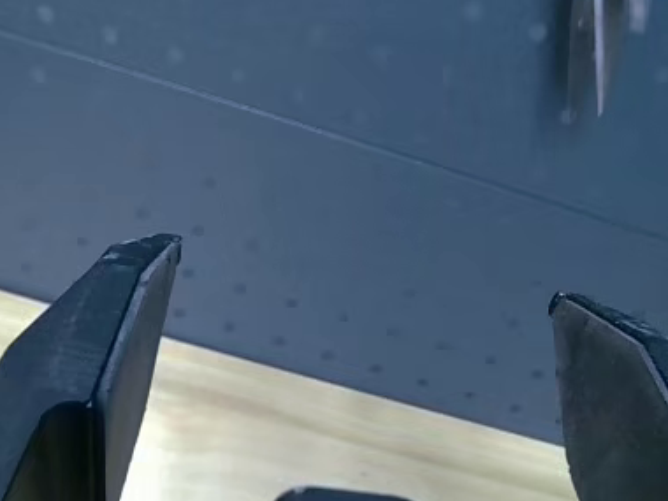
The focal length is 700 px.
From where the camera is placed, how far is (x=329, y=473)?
0.289 m

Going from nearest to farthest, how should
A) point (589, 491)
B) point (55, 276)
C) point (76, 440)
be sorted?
1. point (76, 440)
2. point (589, 491)
3. point (55, 276)

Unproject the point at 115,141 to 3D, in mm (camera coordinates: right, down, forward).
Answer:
(-86, -43, 270)

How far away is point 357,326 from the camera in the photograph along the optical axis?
0.315 m

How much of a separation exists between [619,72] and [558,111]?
2.4 cm

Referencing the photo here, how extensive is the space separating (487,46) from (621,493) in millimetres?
176

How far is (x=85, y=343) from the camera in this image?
0.284ft

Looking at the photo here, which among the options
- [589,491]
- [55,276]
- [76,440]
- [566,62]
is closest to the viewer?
[76,440]

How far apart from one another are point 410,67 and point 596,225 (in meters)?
0.100

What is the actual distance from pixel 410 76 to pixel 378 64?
12 millimetres

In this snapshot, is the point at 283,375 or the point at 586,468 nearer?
the point at 586,468

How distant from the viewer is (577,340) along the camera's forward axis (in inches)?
4.54

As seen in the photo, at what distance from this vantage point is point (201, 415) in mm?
301

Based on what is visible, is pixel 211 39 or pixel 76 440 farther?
pixel 211 39

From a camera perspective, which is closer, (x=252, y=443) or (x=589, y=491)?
(x=589, y=491)

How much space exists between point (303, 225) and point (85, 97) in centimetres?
9.7

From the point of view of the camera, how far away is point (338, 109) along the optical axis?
0.257m

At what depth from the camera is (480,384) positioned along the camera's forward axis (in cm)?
33.0

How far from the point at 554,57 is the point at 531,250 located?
0.081 metres

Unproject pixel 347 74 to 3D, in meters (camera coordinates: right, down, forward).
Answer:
(0.004, -0.063, 0.249)

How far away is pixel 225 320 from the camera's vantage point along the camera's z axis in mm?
318

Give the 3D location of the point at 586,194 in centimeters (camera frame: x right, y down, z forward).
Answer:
(9.7, -2.2, 27.0)

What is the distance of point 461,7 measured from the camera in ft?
0.763
